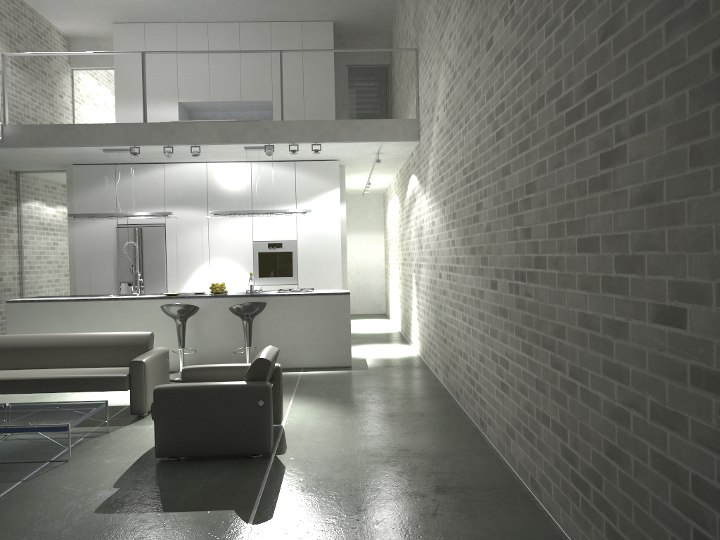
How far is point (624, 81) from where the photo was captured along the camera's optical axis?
2426 millimetres

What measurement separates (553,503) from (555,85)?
2211 millimetres

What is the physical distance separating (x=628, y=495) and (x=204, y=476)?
2.72 meters

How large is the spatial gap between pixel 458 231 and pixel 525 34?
2.45 metres

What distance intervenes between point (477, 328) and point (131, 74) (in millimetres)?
9592

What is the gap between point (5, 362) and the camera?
6.25 meters

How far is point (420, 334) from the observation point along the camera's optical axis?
351 inches

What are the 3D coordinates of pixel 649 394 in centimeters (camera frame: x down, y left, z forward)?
(45, -106, 228)

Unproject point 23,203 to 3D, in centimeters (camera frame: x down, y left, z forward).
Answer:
(-111, 563, 1044)

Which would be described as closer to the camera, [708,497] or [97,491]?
[708,497]

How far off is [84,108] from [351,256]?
270 inches

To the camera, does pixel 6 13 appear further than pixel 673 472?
Yes

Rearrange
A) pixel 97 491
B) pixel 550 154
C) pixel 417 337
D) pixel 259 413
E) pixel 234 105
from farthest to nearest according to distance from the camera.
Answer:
pixel 234 105 > pixel 417 337 > pixel 259 413 > pixel 97 491 > pixel 550 154

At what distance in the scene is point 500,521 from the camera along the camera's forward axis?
11.0ft

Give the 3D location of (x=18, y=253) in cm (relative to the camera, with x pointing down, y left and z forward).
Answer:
(-28, 572, 1045)

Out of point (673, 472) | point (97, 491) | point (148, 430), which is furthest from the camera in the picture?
point (148, 430)

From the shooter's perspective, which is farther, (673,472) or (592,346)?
(592,346)

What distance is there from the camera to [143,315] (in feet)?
26.3

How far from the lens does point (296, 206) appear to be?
1003cm

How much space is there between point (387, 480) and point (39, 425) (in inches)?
101

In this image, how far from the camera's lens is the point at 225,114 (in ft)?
41.9

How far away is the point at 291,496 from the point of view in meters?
3.76

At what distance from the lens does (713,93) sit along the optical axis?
1852 millimetres
